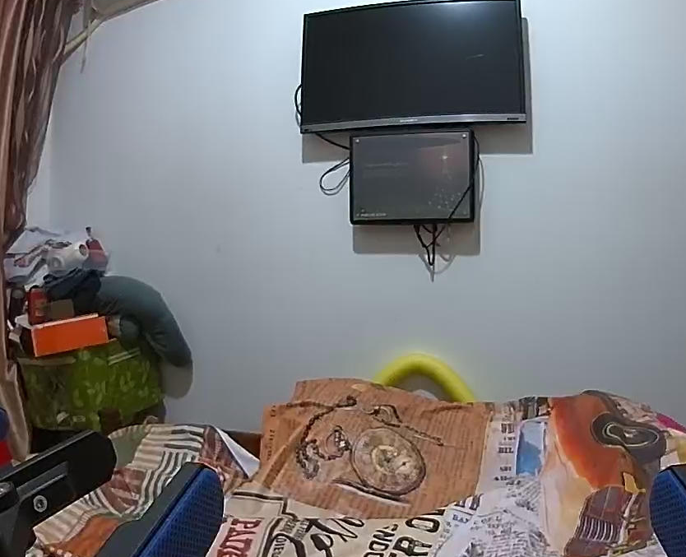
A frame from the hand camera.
Query: Say which is nearer to the lens: point (637, 113) or point (199, 213).
Result: Point (637, 113)
Query: Out of point (189, 155) and point (567, 201), which is closer in?
Result: Point (567, 201)
Query: Camera-to-point (647, 167) range? No need to be exact.
Result: 1.4 m
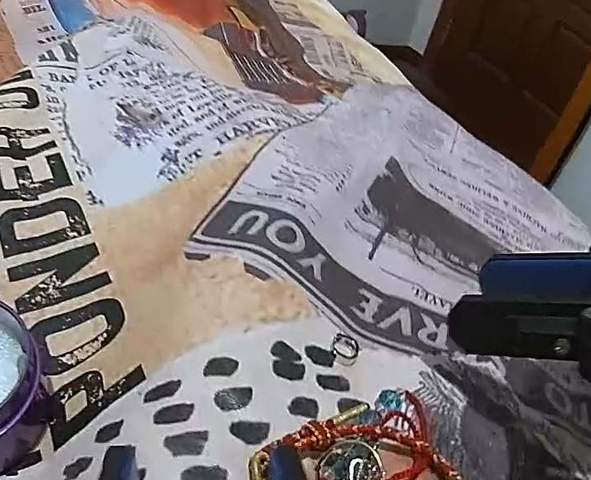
Query: Say which is nearer to the lens: point (258, 460) or point (516, 140).
Result: Point (258, 460)
Query: Out of point (244, 374) and point (158, 159), which is closer in?
Result: Point (244, 374)
Query: Camera-to-point (412, 22) range? No need to be exact.
Result: 2.1 m
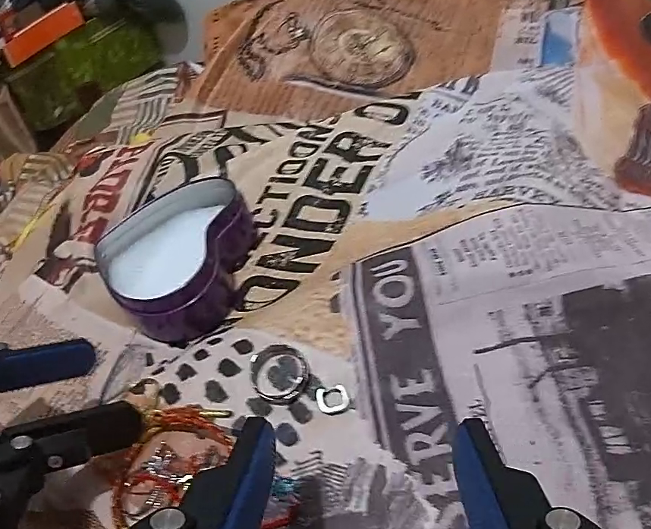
Query: Say which is nearer to the lens: point (551, 117) or point (92, 436).
Result: Point (92, 436)
Query: Out of point (374, 457) and point (541, 291), which is closer in?
Result: Point (374, 457)
Query: Camera-to-point (574, 187) range? No need to be exact.
Result: 0.2 m
